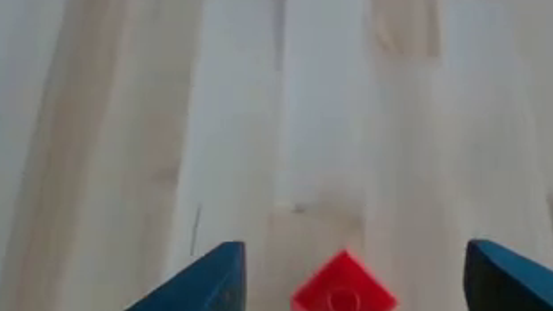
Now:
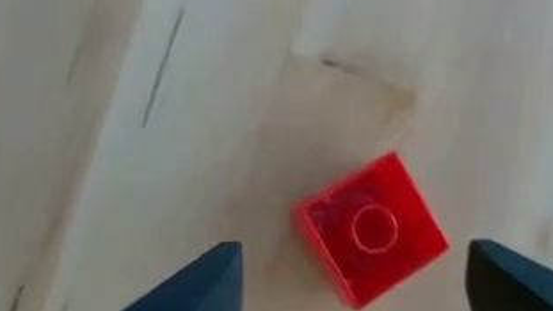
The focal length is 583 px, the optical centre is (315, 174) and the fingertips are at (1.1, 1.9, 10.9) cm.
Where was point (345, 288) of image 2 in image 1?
out of view
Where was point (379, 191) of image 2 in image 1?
[341, 276]
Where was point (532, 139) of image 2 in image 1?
[452, 222]
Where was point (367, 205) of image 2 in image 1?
[335, 288]
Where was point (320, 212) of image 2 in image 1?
[305, 297]
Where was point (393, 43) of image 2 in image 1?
[339, 185]
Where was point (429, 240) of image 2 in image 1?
[382, 300]
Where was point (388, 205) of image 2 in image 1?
[349, 285]
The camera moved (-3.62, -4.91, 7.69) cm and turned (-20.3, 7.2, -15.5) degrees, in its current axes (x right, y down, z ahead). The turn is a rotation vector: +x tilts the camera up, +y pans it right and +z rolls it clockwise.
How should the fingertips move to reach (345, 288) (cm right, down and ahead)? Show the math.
Match in image 1: out of view, so can't triangulate
Depth ≈ 14.9 cm
Right of the camera = (x - centre x) · depth / focal length = (345 - 315) · 14.9 / 583 = 0.8 cm
Down from the camera = (y - centre y) · depth / focal length = (288 - 174) · 14.9 / 583 = 2.9 cm
Offset = (right, down, depth) - fingertips = (0.8, 2.9, 14.9) - (1.1, 1.9, 10.9) = (-0.3, 1.0, 4.0) cm
Between the fingers? no
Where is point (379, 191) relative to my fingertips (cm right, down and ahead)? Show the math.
Match in image 1: (341, 276)
Lens distortion: small
Without the rotation = (341, 276) rotated by (20.3, -7.2, 15.5) degrees = (268, 63)
Parallax in y = 63 - 191 = -128 px
Pixels from centre = 63 - 174 = -111 px
Depth = (focal length · move down - pixels from centre · move ahead) / parallax = (583 · (-4.91) - (-111) · 7.69) / (-128) = (-2862.53 - (-853.59)) / (-128) = -2008.94 / (-128) = 15.7 cm
Right of the camera = (x - centre x) · depth / focal length = (379 - 315) · 15.7 / 583 = 1.7 cm
Down from the camera = (y - centre y) · depth / focal length = (191 - 174) · 15.7 / 583 = 0.5 cm
Offset = (right, down, depth) - fingertips = (1.7, 0.5, 15.7) - (1.1, 1.9, 10.9) = (0.6, -1.4, 4.8) cm
Between the fingers? no
